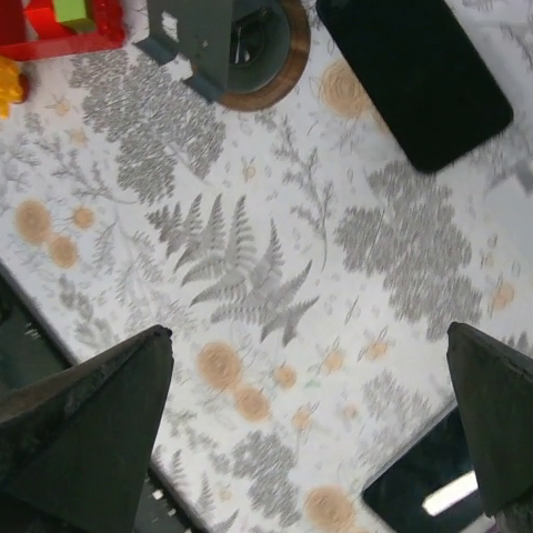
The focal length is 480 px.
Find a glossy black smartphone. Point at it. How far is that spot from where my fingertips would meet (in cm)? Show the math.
Where the fingertips would meet: at (309, 331), depth ≈ 14.9 cm
Glossy black smartphone: at (403, 43), depth ≈ 31.4 cm
Forward = object depth − fingertip depth = 31.4 − 14.9 = 16.5 cm
Right of the fingertips ≈ 6.1 cm
Down from the fingertips ≈ -16.8 cm
Distance = √(forward² + right² + down²) = √(16.5² + 6.1² + (-16.8)²) = 24.3 cm
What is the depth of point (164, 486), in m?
0.432
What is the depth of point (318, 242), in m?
0.358
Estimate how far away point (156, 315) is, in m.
0.407
